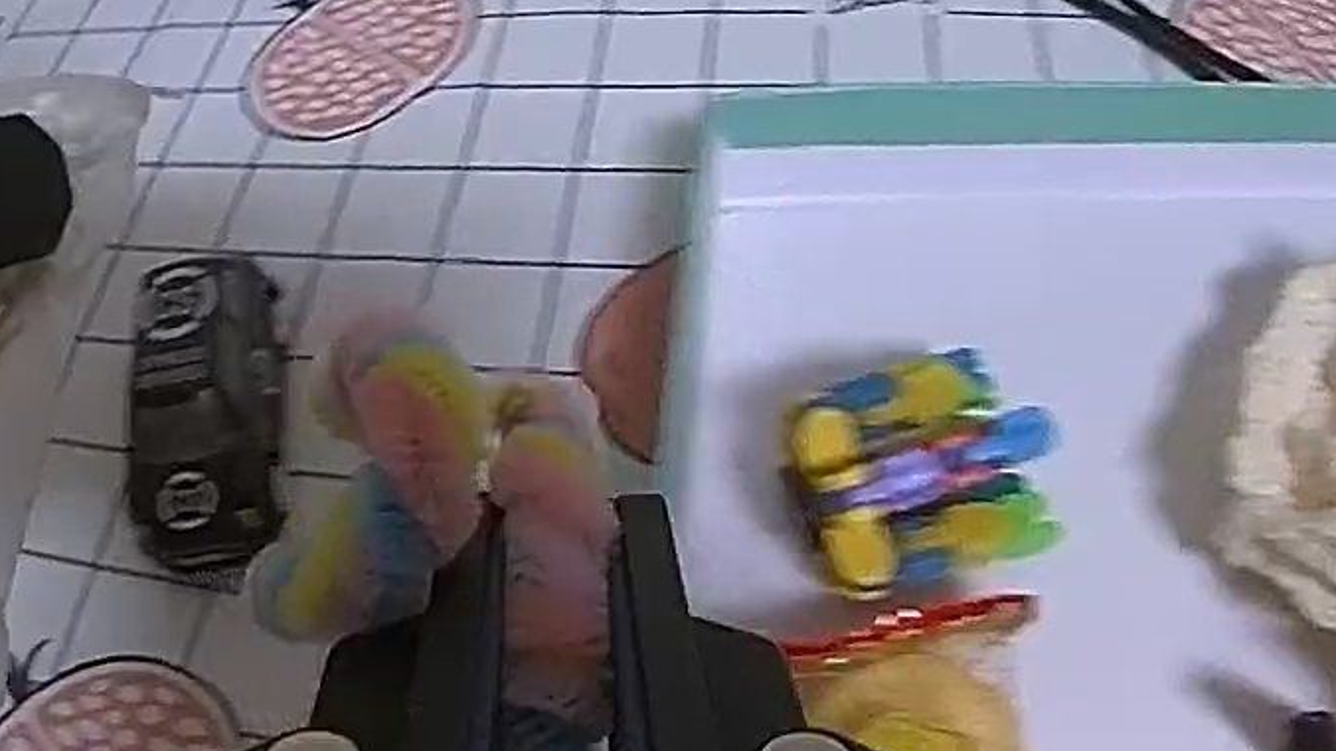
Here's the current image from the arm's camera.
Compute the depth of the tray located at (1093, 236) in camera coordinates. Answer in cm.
24.1cm
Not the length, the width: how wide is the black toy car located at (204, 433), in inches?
1.2in
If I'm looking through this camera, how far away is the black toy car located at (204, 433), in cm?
23.2cm
